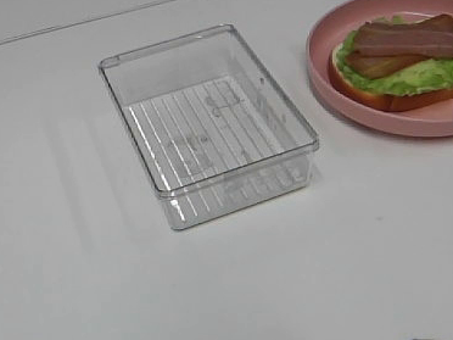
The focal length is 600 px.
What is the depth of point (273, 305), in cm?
42.3
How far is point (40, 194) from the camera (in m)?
0.509
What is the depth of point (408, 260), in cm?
44.1
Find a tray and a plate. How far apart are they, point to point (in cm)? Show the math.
Tray: pixel (208, 127), depth: about 55.2 cm
Plate: pixel (421, 127), depth: about 50.4 cm
Offset in the image plane: about 18.0 cm
Depth offset = 55.2 - 50.4 = 4.8 cm
Distance = sqrt(offset in the image plane^2 + depth offset^2) = sqrt(18.0^2 + 4.8^2) = 18.6 cm
